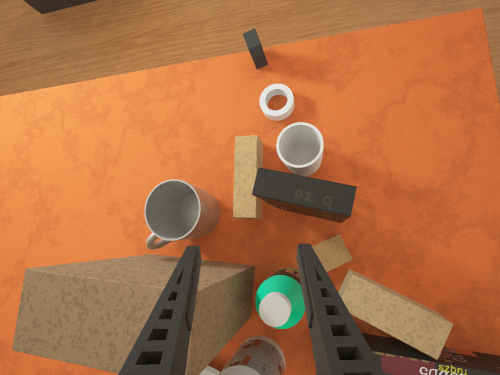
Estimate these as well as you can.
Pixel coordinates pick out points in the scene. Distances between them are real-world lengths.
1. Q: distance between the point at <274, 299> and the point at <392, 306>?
5.3 inches
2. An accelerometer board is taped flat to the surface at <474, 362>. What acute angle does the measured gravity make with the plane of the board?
0 degrees
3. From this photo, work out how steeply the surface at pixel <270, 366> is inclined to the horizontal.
90 degrees
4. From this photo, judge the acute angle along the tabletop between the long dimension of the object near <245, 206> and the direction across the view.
89 degrees
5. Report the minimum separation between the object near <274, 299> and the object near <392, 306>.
1.3 inches
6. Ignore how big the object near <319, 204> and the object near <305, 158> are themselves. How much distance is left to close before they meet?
0.9 inches
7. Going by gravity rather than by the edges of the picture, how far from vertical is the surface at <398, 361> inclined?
89 degrees
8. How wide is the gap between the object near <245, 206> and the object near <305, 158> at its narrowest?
1.3 inches
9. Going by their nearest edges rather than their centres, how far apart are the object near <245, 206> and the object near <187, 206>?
1.1 inches
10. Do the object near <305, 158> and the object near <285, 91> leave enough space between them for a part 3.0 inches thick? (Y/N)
N
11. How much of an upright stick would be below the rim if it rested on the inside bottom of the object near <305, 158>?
2.6 inches
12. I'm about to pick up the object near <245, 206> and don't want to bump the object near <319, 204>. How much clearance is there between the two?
0.9 inches
